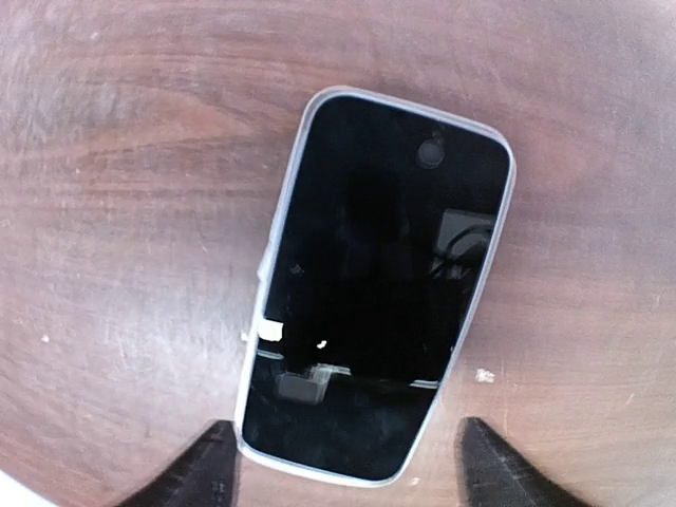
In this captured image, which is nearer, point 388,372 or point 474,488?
point 474,488

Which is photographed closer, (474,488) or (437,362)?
(474,488)

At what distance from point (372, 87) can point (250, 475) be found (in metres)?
0.184

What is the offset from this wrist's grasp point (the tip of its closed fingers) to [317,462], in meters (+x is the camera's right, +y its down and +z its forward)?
(-0.013, 0.036, 0.043)

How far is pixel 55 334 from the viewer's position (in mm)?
143

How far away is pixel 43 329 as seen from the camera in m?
0.143

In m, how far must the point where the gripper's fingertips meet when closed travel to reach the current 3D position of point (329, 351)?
0.042

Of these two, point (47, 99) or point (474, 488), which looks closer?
point (474, 488)

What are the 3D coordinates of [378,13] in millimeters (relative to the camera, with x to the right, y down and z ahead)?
(15, -98, 125)

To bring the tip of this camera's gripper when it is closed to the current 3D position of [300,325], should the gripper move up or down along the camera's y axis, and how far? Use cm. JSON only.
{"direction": "up", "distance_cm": 2.7}

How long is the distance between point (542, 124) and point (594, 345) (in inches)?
4.18

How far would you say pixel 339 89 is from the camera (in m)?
0.128

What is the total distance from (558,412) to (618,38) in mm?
192

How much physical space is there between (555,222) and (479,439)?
0.098 meters

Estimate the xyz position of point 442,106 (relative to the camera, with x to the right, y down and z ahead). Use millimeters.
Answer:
(39, -57, 129)

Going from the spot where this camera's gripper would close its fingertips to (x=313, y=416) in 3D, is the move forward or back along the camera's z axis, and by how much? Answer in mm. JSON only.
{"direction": "forward", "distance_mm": 41}

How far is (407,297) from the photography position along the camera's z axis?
0.127m

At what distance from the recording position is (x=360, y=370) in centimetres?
13.1

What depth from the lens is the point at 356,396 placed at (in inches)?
5.20

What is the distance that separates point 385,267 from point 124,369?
5.19 inches

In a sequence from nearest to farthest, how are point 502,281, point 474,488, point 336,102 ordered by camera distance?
point 474,488
point 336,102
point 502,281

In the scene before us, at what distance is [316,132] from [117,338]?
129 millimetres

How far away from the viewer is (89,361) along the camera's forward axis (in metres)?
0.144

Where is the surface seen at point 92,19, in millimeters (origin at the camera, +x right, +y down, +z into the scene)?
(-128, -118, 125)

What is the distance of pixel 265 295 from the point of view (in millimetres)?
127

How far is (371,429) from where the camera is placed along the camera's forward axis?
134 mm

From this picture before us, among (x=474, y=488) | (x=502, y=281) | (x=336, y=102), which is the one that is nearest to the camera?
(x=474, y=488)
